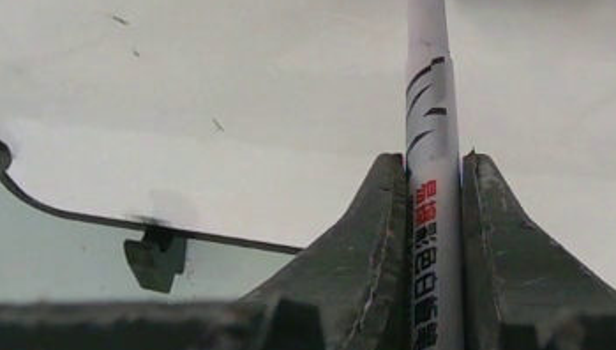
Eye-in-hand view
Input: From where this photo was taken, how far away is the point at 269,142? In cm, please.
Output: 25.4
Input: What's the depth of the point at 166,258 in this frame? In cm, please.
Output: 33.5
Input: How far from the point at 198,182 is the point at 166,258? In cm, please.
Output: 5.8
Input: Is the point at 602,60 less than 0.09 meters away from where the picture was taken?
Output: no
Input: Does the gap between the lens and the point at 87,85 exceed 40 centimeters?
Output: no
